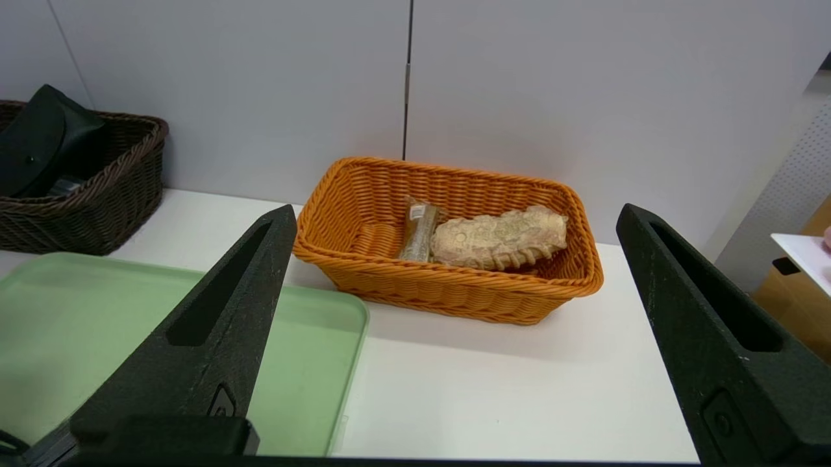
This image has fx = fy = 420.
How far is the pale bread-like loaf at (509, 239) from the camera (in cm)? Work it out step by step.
Physical size ≈ 14.2 cm
Edge pixels: (432, 252), (566, 230)
Size in pixels = √((566 − 432)² + (252 − 230)²) = 136 px
Depth = focal length × physical size ÷ size in pixels = 420 × 14.2 ÷ 136 = 43.9 cm
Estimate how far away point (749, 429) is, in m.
0.073
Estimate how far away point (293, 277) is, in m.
0.483
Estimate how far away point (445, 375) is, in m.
0.393
